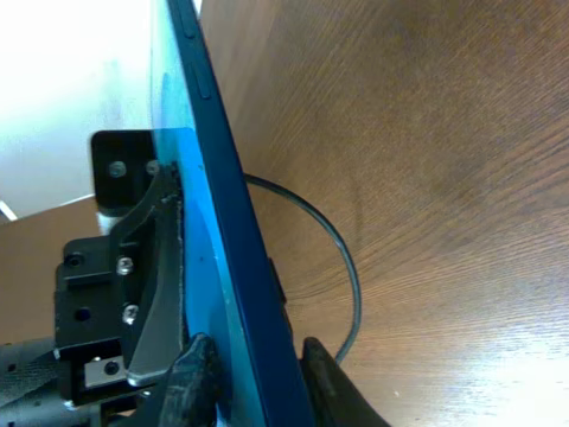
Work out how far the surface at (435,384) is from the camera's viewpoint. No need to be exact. 36 centimetres
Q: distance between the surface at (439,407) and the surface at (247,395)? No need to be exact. 36 centimetres
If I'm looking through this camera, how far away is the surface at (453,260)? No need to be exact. 30 centimetres
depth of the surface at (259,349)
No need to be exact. 7 centimetres
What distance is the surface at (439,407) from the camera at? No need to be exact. 37 centimetres
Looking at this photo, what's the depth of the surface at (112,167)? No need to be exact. 19 centimetres
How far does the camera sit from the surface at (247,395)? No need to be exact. 7 centimetres
